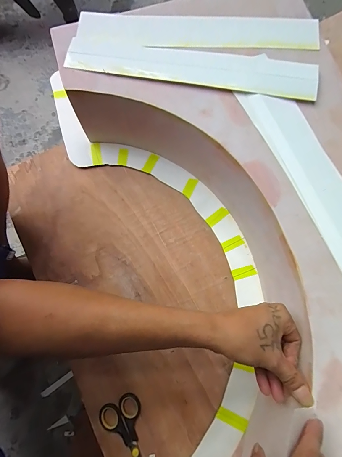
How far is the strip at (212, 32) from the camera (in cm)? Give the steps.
Edge pixels: (77, 29), (318, 35)
Physical size ≈ 36.2 cm
Apparent size = √((318 − 77)² + (35 − 29)²) = 241 px
Focal length ≈ 260 px
Depth = focal length × physical size ÷ apparent size = 260 × 36.2 ÷ 241 = 39.1 cm
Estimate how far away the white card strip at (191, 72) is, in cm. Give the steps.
Edge pixels: (69, 48), (319, 81)
Physical size ≈ 35.8 cm
Apparent size = √((319 − 69)² + (81 − 48)²) = 252 px
Depth = focal length × physical size ÷ apparent size = 260 × 35.8 ÷ 252 = 36.9 cm
